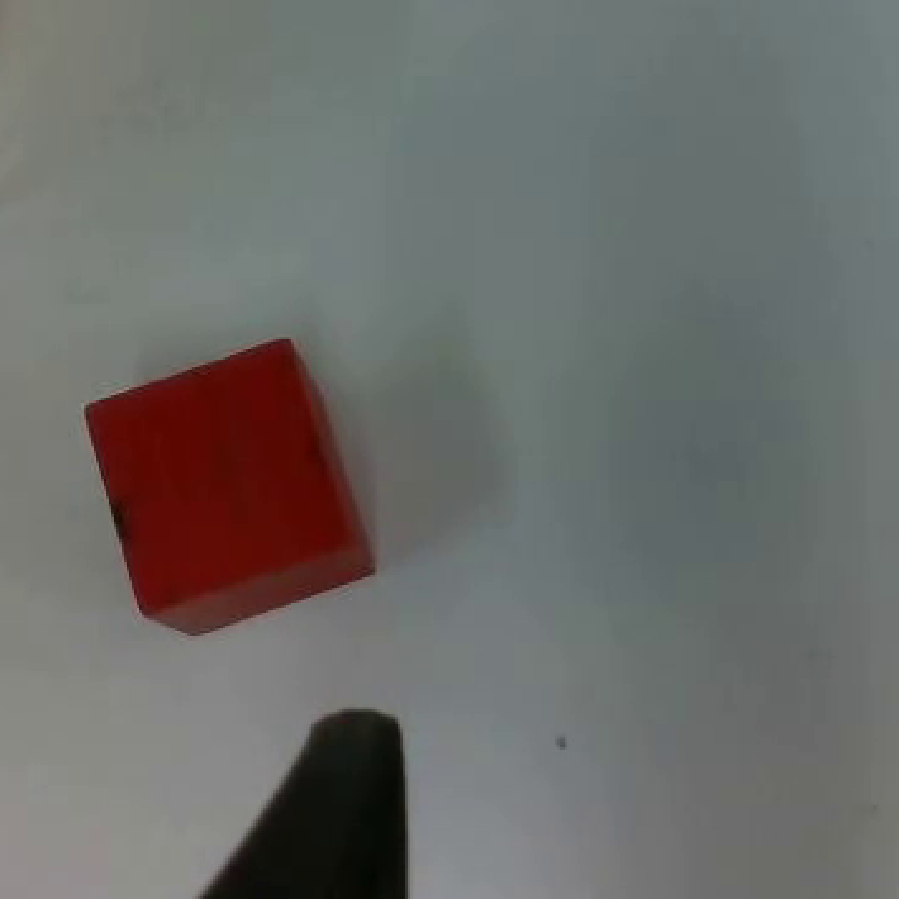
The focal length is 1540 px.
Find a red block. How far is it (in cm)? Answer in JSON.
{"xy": [224, 474], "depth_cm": 33.9}
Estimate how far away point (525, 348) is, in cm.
39.5
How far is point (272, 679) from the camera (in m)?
0.378
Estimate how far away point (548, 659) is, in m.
0.375
